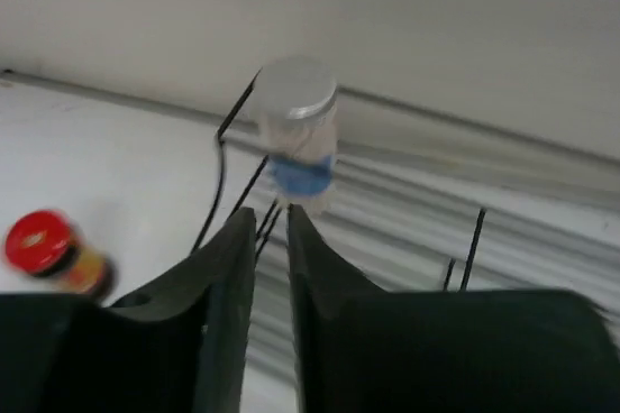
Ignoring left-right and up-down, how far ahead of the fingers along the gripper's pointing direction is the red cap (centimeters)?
13.0 centimeters.
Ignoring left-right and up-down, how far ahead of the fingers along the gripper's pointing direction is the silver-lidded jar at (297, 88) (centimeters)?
14.4 centimeters.
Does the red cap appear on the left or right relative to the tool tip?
Left.
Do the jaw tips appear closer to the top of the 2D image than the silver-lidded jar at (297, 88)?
No.
